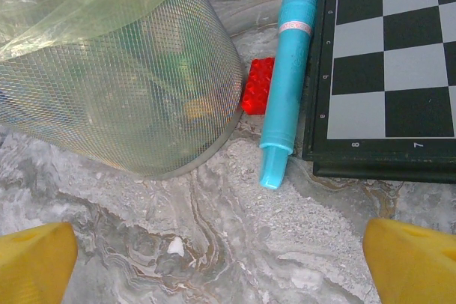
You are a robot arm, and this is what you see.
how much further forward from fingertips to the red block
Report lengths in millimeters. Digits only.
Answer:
234
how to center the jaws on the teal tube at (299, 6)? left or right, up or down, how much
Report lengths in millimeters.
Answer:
89 to the right; 53 up
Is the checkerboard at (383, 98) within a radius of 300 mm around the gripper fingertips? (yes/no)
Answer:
yes
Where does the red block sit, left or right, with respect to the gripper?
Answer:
right
